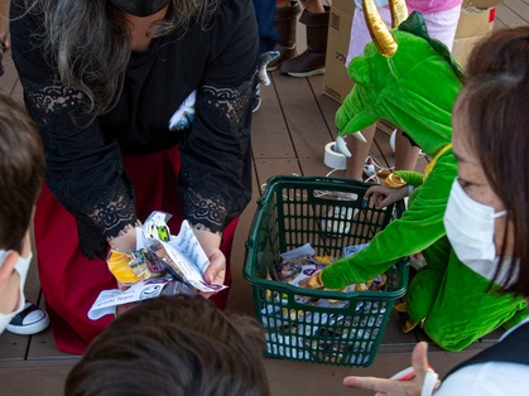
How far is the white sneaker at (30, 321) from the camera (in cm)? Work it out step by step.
Edge pixels: (35, 304), (17, 335)
Actual size parallel to the image plane ≈ 11.9 cm
Apparent size = √((35 - 17)² + (335 - 304)²) = 36 px
Focal length ≈ 730 px
Depth = focal length · actual size / apparent size = 730 · 11.9 / 36 = 241.3 cm
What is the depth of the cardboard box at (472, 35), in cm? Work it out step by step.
Edge pixels: (475, 8), (461, 66)
Actual size parallel to the image plane ≈ 28.8 cm
Apparent size = √((475 - 461)² + (66 - 8)²) = 60 px
Depth = focal length · actual size / apparent size = 730 · 28.8 / 60 = 350.4 cm
